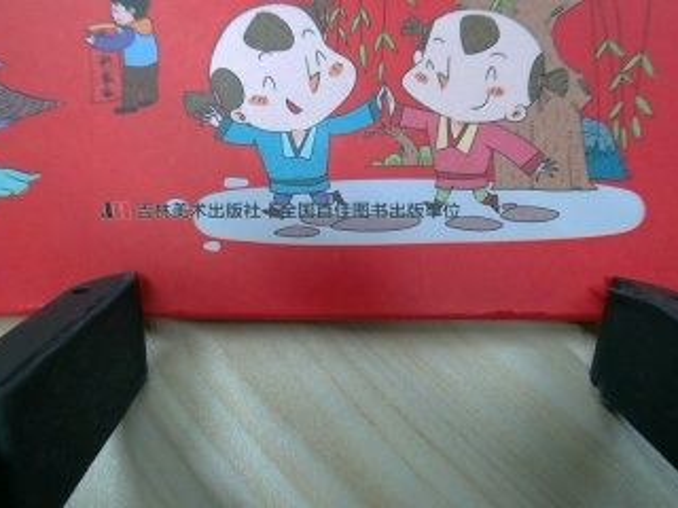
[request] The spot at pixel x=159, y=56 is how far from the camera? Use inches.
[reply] 3.4 inches.
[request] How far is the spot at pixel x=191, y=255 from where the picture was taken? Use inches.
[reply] 3.3 inches.
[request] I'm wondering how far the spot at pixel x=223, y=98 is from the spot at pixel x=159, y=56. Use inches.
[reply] 0.6 inches.
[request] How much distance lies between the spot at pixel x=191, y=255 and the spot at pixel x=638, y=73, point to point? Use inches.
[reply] 3.5 inches.
